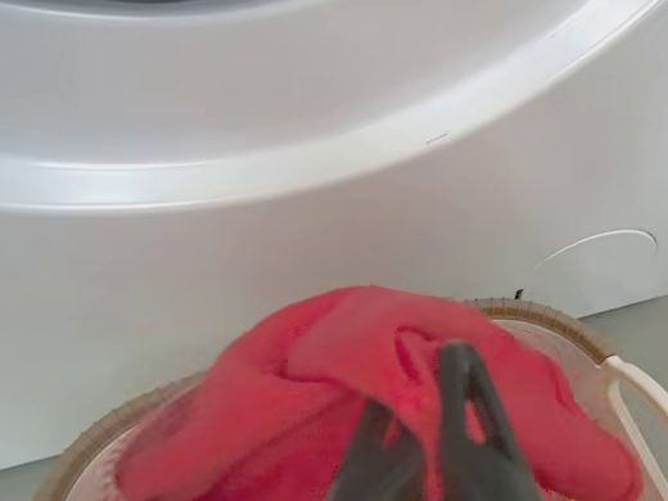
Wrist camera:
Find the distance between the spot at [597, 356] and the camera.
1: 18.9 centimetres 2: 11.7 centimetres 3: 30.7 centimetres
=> 3
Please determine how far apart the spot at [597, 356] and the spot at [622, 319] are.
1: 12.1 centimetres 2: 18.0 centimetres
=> 2
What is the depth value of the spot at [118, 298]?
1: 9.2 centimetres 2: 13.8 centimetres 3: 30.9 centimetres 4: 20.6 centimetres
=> 3
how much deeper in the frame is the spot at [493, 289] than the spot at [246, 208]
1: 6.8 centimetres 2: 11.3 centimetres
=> 2
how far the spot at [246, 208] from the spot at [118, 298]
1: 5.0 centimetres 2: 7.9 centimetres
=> 2
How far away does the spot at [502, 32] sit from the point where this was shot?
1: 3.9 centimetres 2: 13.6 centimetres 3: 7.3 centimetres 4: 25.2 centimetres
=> 4
